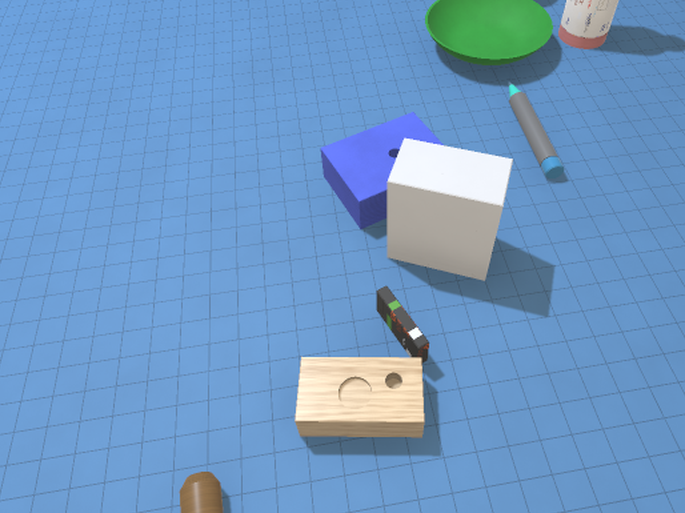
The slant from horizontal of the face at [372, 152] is 0°.
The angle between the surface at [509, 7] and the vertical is 43°.
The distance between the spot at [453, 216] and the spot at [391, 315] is 8.7 cm.
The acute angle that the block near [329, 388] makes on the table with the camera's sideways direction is 3°.
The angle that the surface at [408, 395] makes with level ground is 0°.
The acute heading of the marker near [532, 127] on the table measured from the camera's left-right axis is 82°.
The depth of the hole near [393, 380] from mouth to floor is 1.0 cm.
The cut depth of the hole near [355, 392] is 0.3 cm.
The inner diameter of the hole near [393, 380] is 1.2 cm.
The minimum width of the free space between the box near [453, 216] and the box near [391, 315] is 4.5 cm.
